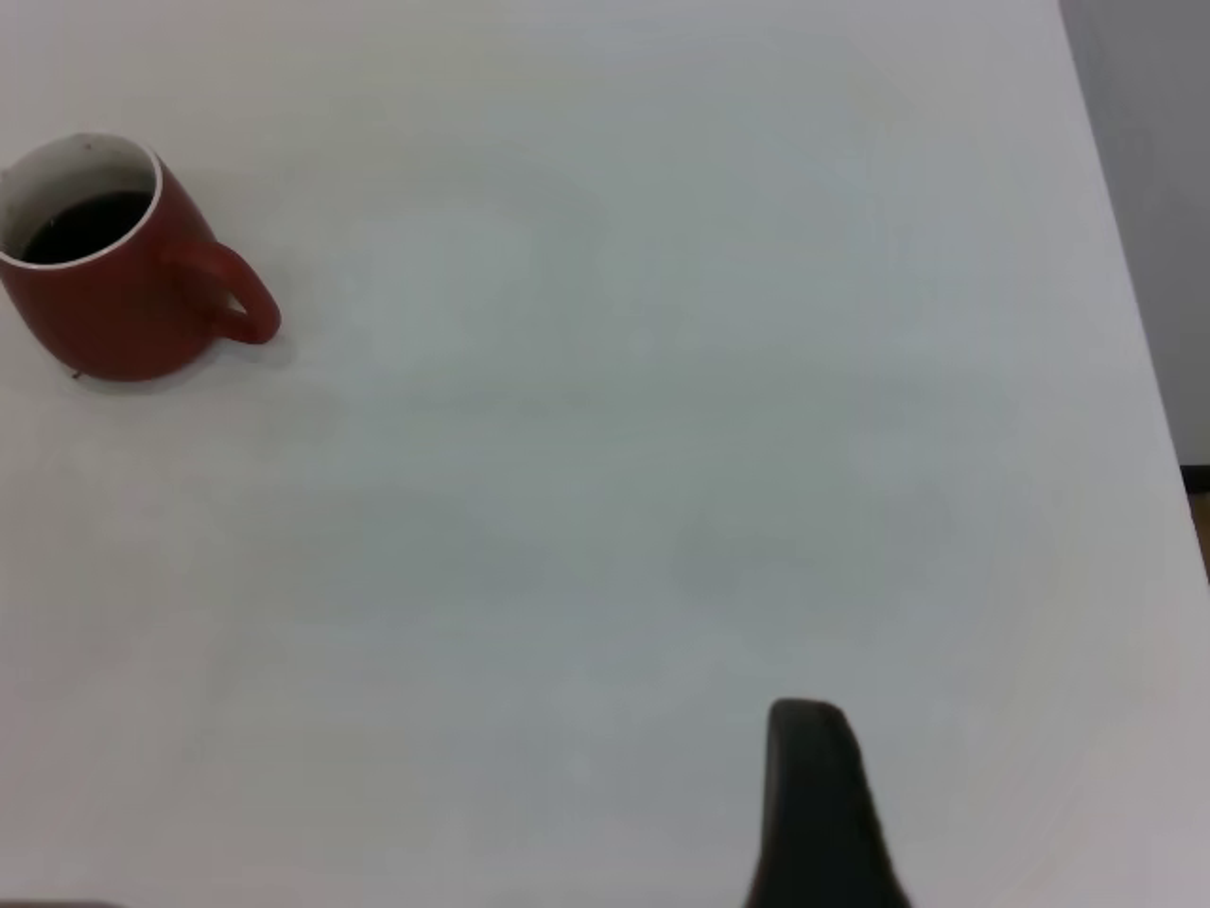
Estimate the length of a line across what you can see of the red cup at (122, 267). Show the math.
Physical span ≈ 9.2 cm
Endpoints: (37, 339), (195, 206)
Apparent span = √((195 - 37)² + (339 - 206)²) = 207 px
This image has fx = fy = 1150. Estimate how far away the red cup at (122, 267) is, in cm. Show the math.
Depth = focal length × physical span / apparent span = 1150 × 9.2 / 207 = 51.1 cm
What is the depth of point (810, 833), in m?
0.096
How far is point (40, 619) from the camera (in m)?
0.490
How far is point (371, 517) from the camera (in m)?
0.515
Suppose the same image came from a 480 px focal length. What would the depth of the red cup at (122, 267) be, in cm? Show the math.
Depth = focal length × physical span / apparent span = 480 × 9.2 / 207 = 21.3 cm
